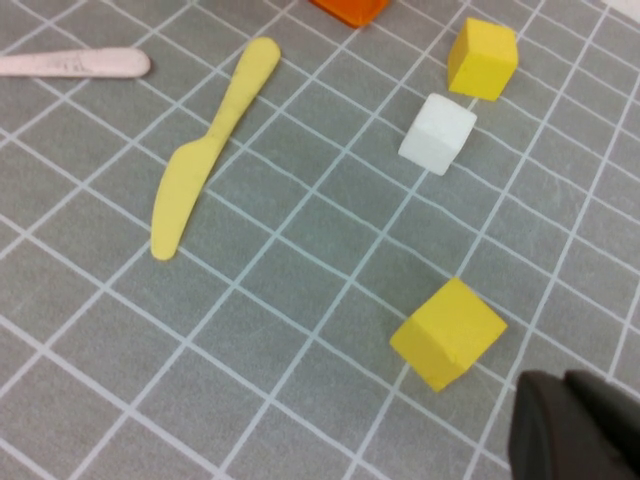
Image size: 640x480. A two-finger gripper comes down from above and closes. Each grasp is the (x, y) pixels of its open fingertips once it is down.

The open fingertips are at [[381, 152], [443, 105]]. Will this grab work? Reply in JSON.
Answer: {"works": true}

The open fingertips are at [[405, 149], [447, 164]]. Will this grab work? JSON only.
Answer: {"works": false, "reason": "too_narrow"}

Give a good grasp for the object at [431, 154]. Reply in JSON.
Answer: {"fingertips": [[395, 121], [471, 162]]}

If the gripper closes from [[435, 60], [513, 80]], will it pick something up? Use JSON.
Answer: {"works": true}

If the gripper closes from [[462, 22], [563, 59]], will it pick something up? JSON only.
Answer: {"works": false, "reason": "misses"}

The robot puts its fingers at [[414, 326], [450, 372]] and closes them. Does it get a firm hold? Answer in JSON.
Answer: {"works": false, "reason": "too_narrow"}

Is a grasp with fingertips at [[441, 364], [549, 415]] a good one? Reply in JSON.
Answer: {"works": false, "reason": "finger_hits_object"}

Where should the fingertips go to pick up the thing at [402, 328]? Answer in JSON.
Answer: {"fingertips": [[382, 327], [488, 374]]}

